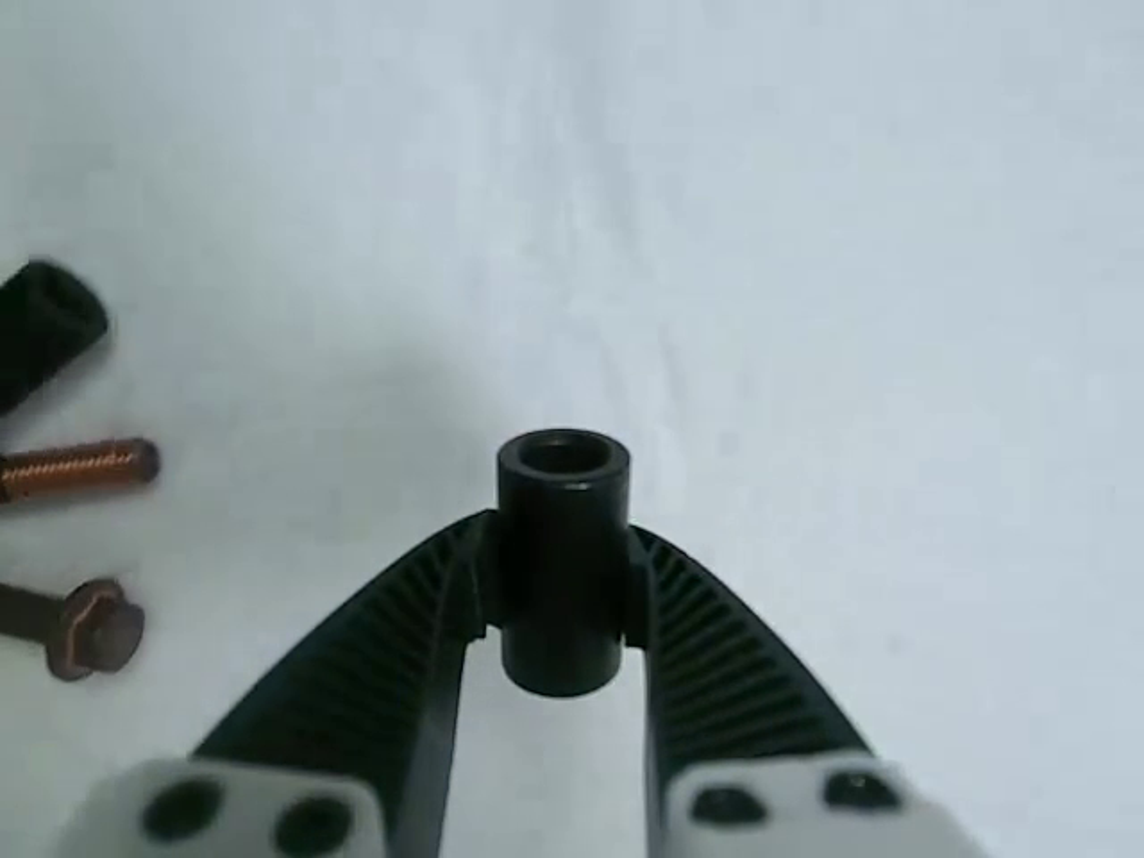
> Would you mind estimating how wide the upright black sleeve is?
1 inch
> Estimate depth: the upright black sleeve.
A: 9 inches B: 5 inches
B
